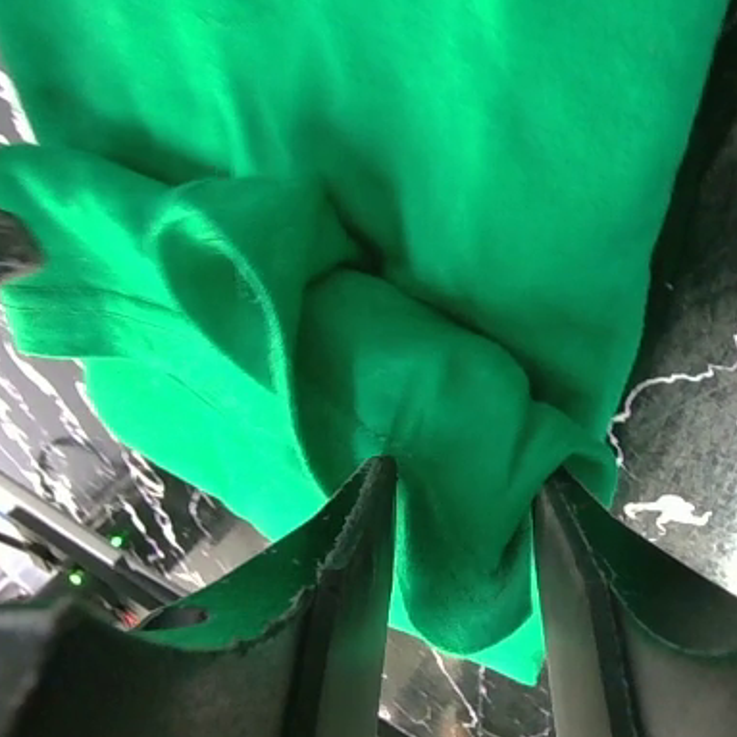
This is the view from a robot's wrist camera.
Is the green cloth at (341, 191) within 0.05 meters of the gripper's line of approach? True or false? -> true
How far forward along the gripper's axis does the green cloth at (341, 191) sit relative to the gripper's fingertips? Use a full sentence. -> The along-axis distance from the fingertips to the green cloth at (341, 191) works out to 5.1 centimeters.
